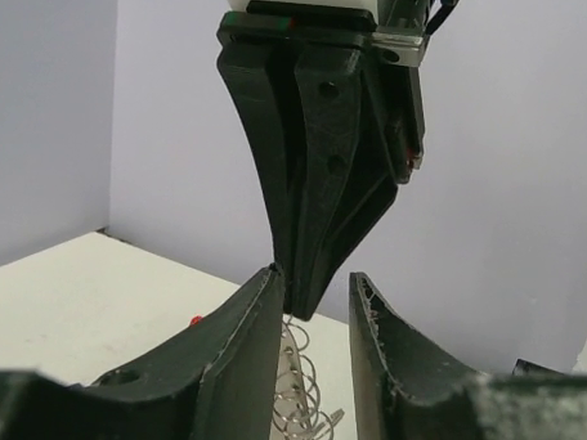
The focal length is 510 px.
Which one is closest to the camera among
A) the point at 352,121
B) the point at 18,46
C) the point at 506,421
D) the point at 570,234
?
the point at 506,421

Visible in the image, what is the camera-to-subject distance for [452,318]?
73.3 centimetres

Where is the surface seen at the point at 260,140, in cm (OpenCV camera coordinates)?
(-1.3, -3.2, 20.5)

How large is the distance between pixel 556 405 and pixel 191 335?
7.6 cm

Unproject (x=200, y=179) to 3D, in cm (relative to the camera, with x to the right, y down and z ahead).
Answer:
(-15.3, -6.7, 85.1)

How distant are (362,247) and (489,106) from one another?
0.271 meters

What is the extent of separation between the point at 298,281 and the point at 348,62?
98 mm

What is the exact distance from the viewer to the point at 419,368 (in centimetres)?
7.6

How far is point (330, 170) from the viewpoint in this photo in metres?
0.198

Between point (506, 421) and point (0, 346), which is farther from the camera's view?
point (0, 346)

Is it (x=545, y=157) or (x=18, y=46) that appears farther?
(x=18, y=46)

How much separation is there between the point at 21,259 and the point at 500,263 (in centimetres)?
69.9

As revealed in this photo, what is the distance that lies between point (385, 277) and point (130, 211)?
1.561 ft

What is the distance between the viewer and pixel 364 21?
0.171 m

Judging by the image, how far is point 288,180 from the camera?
21.1 cm

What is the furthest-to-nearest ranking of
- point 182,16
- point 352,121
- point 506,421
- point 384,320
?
point 182,16
point 352,121
point 384,320
point 506,421

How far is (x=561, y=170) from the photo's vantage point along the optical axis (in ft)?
2.027

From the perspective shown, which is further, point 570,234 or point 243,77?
point 570,234

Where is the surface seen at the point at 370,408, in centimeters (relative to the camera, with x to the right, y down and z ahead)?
(1.0, 2.4, 6.3)

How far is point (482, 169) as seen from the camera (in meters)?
0.659

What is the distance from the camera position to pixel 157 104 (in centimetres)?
84.5

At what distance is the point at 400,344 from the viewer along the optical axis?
8.9 centimetres

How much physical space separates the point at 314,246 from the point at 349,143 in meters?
0.050
